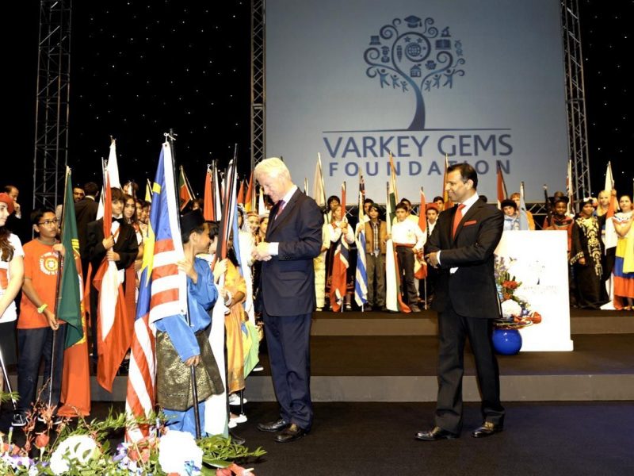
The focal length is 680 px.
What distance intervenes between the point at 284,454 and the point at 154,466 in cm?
244

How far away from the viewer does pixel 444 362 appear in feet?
13.3

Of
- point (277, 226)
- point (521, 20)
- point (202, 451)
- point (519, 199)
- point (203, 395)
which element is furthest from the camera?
point (521, 20)

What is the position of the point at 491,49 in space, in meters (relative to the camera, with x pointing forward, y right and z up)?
(11.32, 2.92, 3.14)

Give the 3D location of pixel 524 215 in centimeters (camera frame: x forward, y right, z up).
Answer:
(888, 271, 30)

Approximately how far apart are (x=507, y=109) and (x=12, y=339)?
9.03 metres

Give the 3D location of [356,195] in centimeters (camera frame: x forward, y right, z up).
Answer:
(1114, 64, 70)

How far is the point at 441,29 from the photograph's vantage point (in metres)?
11.4

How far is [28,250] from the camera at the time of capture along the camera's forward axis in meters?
4.54

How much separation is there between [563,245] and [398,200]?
15.5 ft

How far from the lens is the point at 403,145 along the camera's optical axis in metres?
11.3

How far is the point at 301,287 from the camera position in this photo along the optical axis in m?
4.10

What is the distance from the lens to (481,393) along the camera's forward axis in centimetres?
405

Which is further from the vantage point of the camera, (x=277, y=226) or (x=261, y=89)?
(x=261, y=89)

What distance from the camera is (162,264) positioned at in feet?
10.3

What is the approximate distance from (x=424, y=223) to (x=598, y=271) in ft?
7.88

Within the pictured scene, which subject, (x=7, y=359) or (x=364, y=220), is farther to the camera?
(x=364, y=220)

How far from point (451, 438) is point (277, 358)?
1143 millimetres

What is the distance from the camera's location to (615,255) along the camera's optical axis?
9.11 m

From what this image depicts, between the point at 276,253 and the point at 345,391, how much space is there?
5.42 ft

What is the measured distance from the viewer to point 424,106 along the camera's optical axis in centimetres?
1130

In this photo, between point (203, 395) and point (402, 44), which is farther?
point (402, 44)

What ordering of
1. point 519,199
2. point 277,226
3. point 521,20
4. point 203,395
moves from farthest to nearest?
point 521,20 > point 519,199 > point 277,226 > point 203,395
